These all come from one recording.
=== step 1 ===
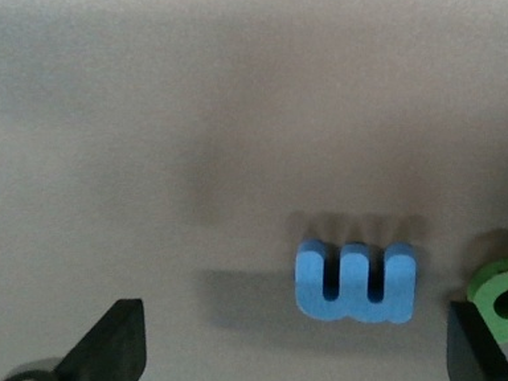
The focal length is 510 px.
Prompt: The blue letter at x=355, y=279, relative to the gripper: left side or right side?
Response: Right.

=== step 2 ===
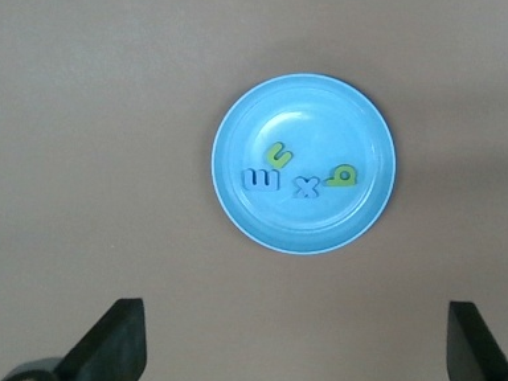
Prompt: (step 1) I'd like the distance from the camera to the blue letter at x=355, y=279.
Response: About 156 mm.

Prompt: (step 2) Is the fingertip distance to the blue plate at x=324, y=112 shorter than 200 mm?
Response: No.

